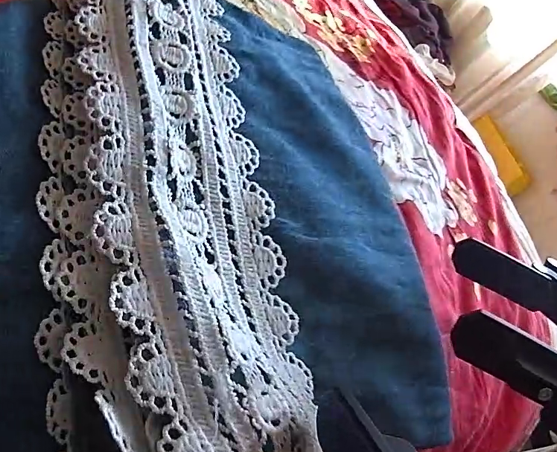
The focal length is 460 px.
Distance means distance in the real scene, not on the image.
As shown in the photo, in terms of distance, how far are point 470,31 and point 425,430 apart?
1999mm

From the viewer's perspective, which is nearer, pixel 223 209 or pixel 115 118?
pixel 115 118

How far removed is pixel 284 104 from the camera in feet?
0.623

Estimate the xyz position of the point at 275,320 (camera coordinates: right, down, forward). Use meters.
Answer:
(0.000, 0.030, 0.143)

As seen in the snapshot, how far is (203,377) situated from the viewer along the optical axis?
10.5cm

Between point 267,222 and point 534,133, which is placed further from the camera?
point 534,133

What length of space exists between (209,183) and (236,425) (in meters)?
0.073

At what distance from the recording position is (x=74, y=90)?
126mm

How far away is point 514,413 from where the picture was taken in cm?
29.3

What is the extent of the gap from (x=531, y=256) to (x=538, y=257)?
0.170 feet

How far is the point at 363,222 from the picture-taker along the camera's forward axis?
0.635 feet

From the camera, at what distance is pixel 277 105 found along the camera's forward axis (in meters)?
0.186

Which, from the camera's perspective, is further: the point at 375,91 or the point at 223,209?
the point at 375,91

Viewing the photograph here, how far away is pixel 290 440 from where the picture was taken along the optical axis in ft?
0.370

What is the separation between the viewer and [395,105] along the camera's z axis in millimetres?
369

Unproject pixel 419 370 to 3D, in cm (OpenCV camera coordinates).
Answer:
(6.0, 5.6, 17.6)

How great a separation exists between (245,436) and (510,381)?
96 millimetres

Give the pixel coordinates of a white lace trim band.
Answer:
(168, 276)
